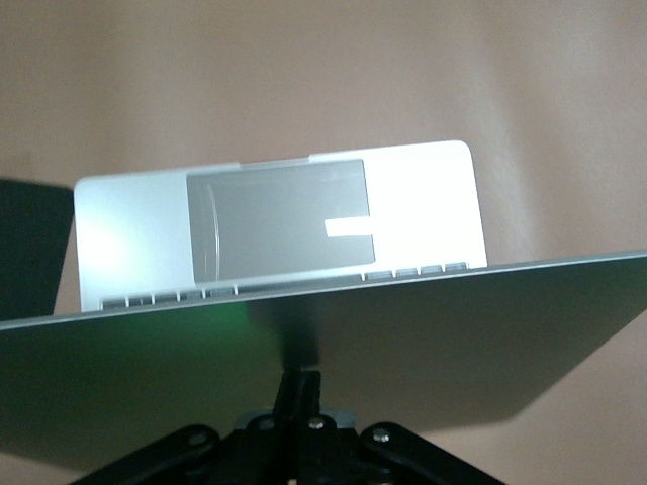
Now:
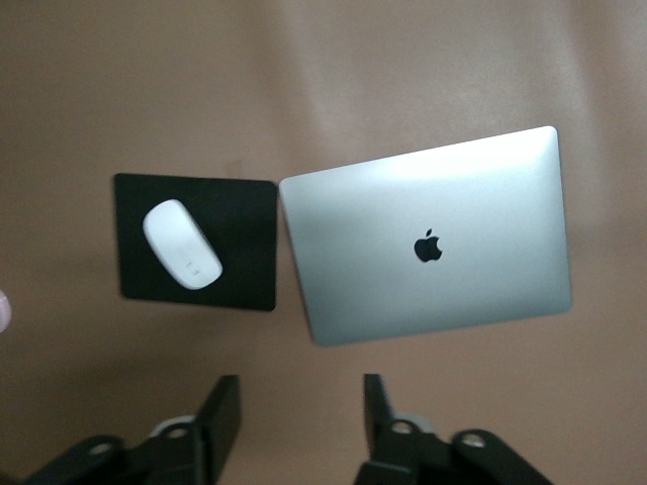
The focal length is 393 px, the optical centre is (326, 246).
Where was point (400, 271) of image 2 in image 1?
hidden
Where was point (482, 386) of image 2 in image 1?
out of view
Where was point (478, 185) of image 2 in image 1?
[367, 216]
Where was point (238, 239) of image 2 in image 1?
out of view
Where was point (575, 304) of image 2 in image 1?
[513, 412]
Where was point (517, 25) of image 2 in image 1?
[414, 28]
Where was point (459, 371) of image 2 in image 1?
out of view
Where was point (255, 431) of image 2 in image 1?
out of view
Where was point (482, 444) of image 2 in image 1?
on the gripper
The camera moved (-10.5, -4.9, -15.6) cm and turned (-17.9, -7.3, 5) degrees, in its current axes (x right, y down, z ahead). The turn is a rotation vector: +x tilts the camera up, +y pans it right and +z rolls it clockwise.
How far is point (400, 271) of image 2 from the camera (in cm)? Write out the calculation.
In image 1: hidden, so can't triangulate
Estimated depth ≈ 45.2 cm
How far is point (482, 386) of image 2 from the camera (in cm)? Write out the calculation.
In image 1: out of view, so can't triangulate
Estimated depth ≈ 47.8 cm
